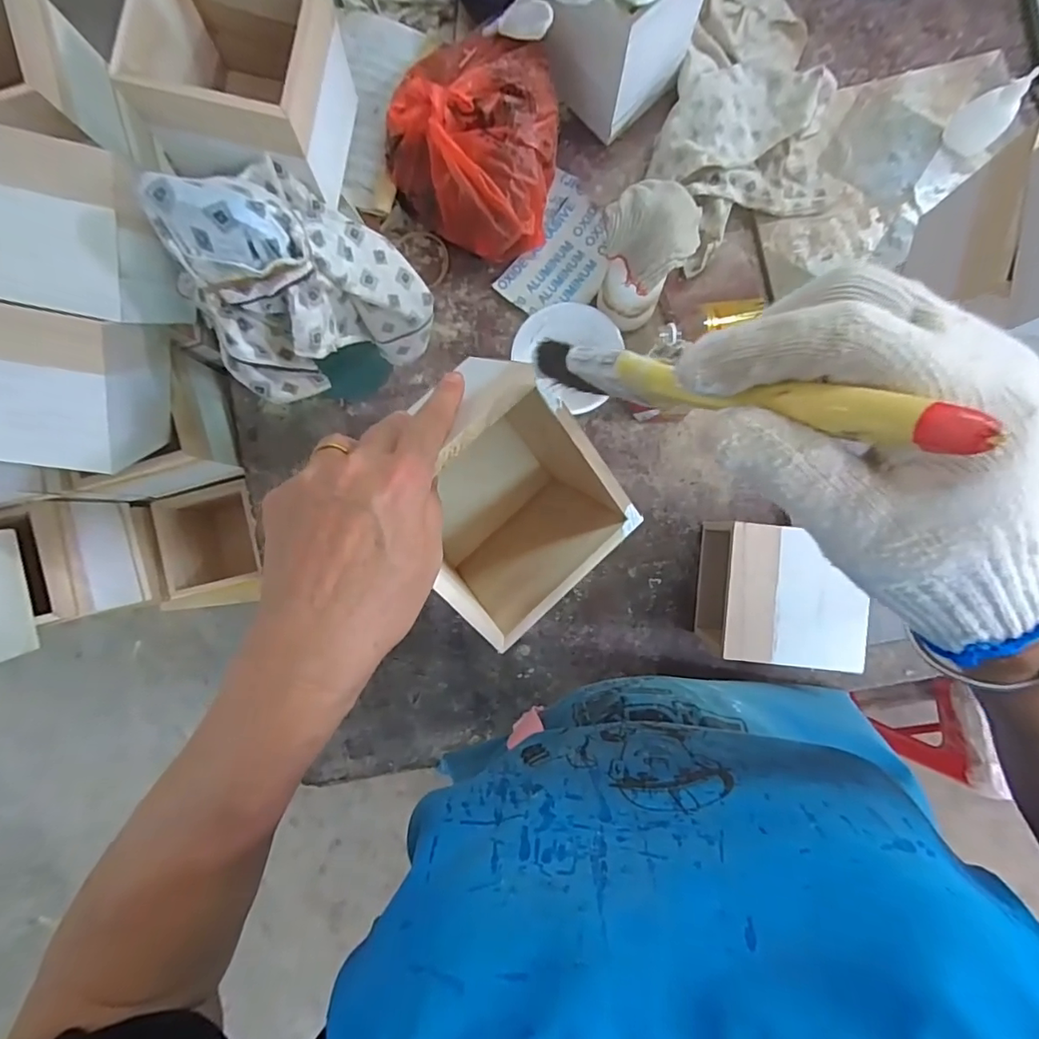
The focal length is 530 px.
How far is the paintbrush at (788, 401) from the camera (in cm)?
18.8
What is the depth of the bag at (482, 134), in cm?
54.6
